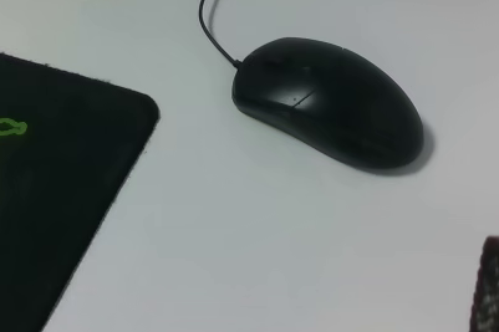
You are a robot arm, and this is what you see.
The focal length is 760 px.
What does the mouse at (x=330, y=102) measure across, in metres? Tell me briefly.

Probably around 0.059 m.

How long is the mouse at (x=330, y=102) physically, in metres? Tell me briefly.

I'd put the mouse at (x=330, y=102) at 0.112 m.

